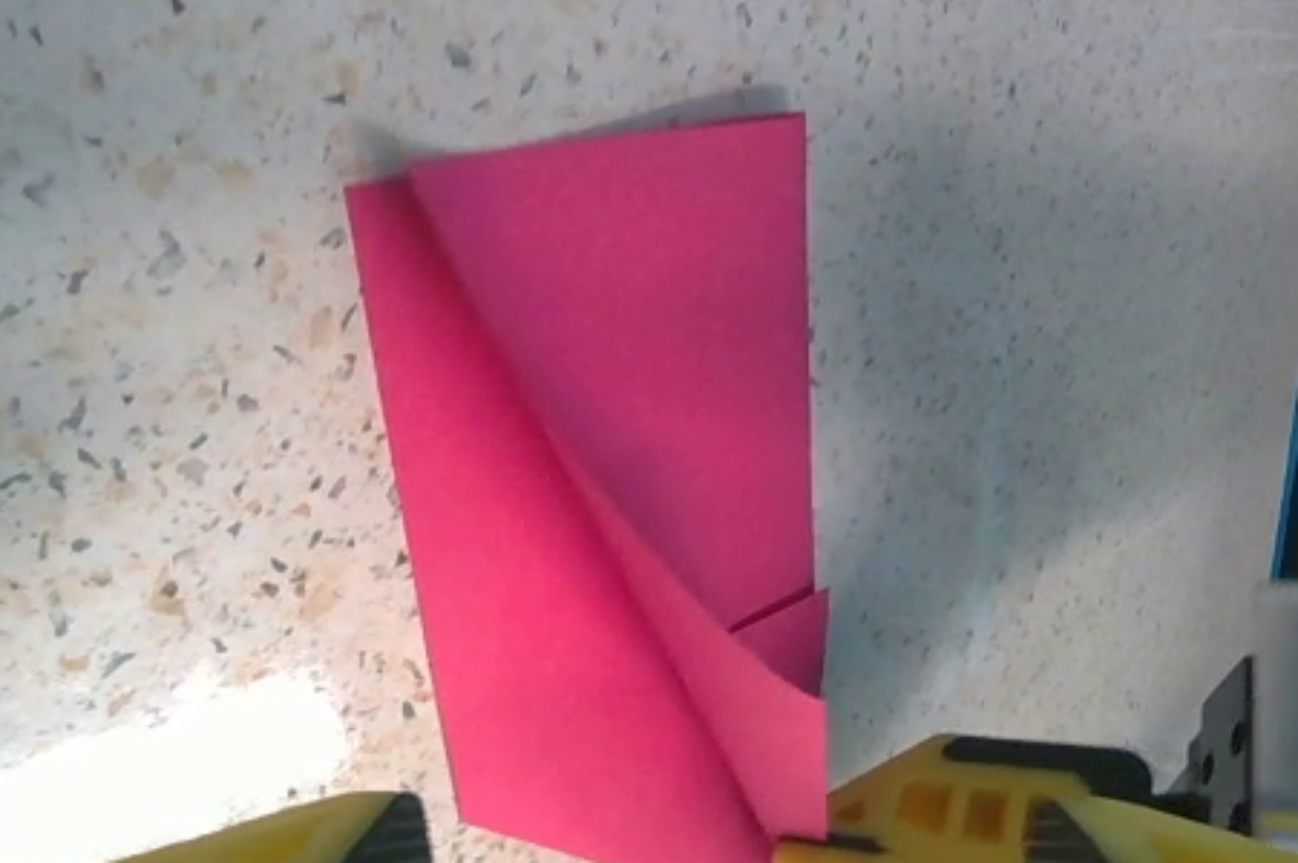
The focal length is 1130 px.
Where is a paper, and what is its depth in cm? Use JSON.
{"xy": [585, 309], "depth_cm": 17.4}
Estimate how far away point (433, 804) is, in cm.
16.8
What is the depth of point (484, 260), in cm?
15.7
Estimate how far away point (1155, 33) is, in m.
0.352
